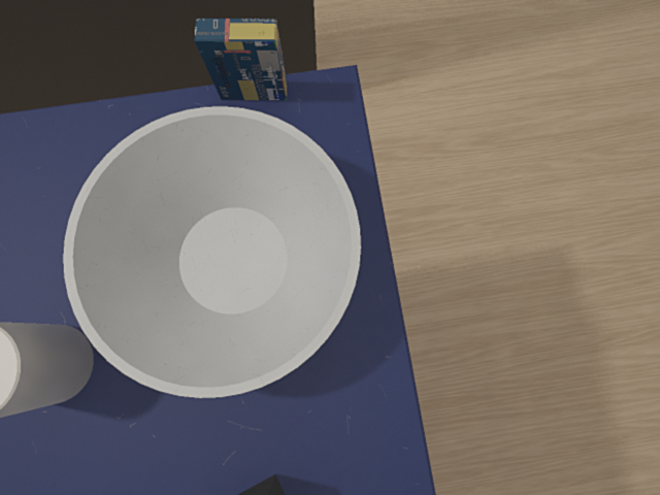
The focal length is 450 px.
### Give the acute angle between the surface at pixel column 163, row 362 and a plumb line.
34 degrees.

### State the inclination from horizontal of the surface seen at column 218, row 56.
90 degrees.

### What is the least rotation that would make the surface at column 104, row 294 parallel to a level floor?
55 degrees.

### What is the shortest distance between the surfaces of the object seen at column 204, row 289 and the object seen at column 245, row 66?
3.4 cm.

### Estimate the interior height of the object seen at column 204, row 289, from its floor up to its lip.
5.0 cm.

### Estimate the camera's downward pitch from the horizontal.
79 degrees.

